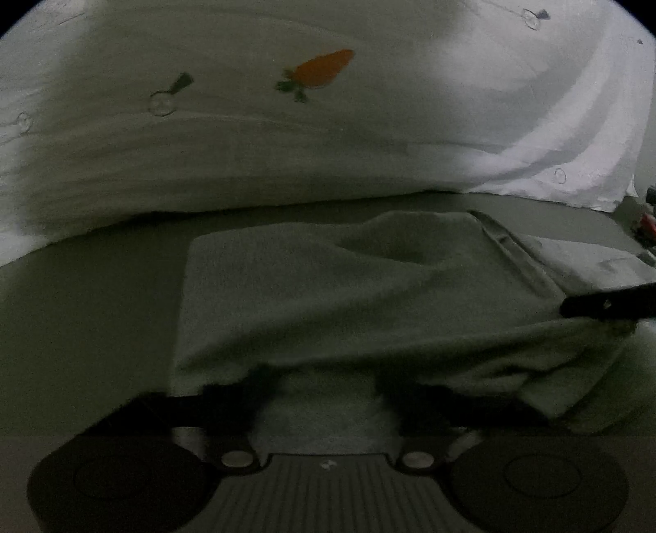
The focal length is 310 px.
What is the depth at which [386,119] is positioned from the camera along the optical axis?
0.253 metres

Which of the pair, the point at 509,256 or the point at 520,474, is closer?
the point at 520,474

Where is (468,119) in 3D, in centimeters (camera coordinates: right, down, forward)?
(15.1, -19.3, 27.1)

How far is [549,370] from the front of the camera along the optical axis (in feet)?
0.471

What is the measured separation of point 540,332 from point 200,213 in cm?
33.1

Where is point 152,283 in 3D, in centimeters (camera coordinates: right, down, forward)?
(-14.4, -0.9, 21.7)

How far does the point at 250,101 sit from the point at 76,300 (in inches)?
9.03

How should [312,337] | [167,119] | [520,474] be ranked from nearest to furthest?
[520,474]
[312,337]
[167,119]

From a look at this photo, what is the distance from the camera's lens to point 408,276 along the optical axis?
19.5 cm

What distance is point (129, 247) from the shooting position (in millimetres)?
261

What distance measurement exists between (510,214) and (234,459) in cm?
42.7

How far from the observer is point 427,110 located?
0.254 metres

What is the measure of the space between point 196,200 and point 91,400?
21.9 cm

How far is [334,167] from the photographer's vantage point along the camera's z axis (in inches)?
11.17

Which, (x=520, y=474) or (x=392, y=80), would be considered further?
(x=392, y=80)

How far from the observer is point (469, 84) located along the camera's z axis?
238 mm

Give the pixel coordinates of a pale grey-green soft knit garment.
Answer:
[328,295]

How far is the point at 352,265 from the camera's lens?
201 mm
